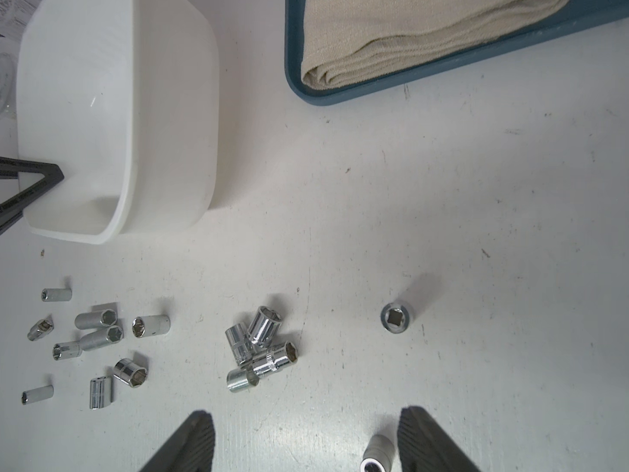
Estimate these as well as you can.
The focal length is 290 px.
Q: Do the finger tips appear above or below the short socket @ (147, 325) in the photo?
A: below
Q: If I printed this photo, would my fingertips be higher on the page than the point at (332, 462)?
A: yes
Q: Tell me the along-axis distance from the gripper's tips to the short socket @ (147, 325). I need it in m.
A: about 0.121 m
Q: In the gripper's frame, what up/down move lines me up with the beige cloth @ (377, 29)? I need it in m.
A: up by 0.119 m
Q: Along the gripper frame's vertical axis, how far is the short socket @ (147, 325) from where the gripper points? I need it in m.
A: down by 0.067 m
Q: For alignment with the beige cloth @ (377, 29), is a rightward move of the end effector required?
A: yes
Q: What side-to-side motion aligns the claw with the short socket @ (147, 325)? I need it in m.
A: left by 0.112 m
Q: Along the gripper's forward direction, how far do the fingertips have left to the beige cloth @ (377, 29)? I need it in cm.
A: about 13.8 cm
